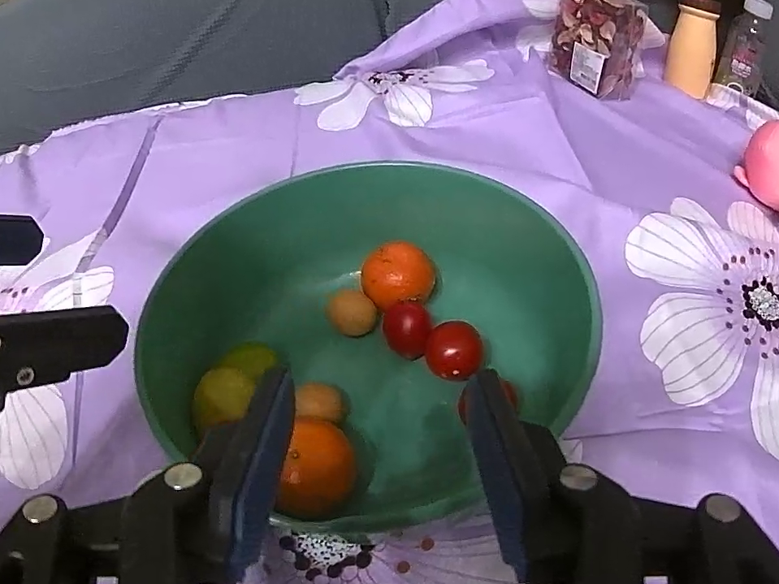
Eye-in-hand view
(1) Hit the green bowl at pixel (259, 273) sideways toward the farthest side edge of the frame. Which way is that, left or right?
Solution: Right
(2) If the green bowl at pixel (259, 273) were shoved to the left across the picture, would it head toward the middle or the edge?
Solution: The edge
